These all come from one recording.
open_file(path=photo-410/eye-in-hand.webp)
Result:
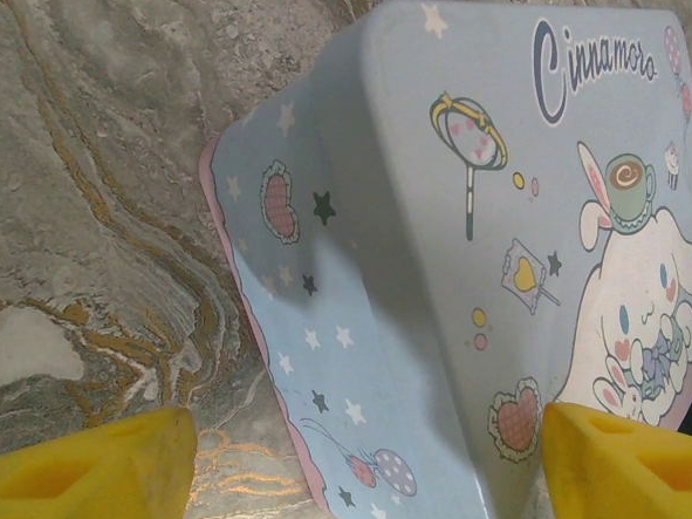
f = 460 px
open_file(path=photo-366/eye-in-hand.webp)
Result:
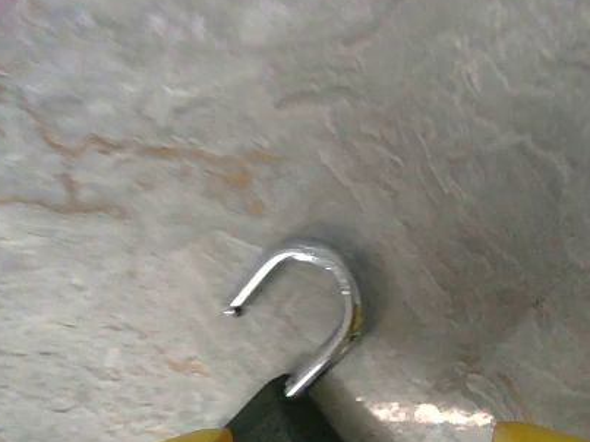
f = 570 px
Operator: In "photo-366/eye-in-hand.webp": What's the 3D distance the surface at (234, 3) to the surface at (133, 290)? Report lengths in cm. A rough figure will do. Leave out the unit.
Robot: 7
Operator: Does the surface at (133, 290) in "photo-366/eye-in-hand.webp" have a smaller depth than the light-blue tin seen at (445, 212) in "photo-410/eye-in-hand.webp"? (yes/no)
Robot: no
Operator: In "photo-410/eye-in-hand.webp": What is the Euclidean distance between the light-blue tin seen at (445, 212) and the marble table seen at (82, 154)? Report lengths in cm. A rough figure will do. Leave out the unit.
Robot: 9
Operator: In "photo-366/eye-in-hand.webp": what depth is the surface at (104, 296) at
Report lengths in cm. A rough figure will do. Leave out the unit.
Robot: 15
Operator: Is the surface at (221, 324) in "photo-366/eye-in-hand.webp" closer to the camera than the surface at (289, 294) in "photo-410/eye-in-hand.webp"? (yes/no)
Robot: no
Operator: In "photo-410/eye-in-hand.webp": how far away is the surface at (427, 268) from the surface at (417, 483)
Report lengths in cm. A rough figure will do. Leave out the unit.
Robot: 5
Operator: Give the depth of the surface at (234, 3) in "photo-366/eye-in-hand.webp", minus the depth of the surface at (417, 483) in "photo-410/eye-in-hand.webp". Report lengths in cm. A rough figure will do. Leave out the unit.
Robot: 3
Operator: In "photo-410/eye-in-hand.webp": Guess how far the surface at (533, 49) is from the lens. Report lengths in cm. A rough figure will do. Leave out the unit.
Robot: 9
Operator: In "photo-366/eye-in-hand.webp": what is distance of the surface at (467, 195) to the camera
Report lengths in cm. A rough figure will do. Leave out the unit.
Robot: 10
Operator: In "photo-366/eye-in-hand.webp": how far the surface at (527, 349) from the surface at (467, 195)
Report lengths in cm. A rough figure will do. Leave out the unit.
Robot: 3
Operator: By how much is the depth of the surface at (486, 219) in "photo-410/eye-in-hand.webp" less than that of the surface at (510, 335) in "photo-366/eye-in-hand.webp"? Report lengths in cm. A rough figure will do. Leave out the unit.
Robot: 2
